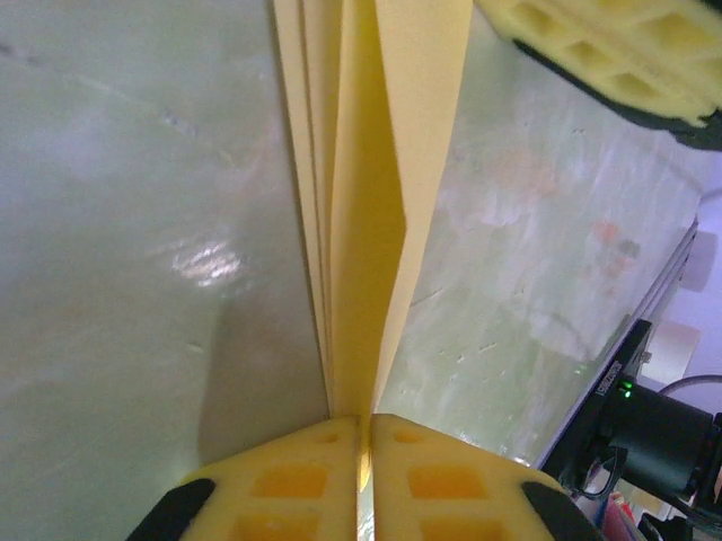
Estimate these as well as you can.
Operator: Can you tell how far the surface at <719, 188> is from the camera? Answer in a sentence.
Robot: The range from the camera to the surface at <719, 188> is 49.6 cm.
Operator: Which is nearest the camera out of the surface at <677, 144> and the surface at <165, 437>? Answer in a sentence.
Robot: Of the surface at <677, 144> and the surface at <165, 437>, the shallower in depth is the surface at <165, 437>.
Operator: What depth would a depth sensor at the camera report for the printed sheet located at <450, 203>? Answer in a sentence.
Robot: I don't see the printed sheet anywhere in the frame.
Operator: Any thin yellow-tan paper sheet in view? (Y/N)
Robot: Y
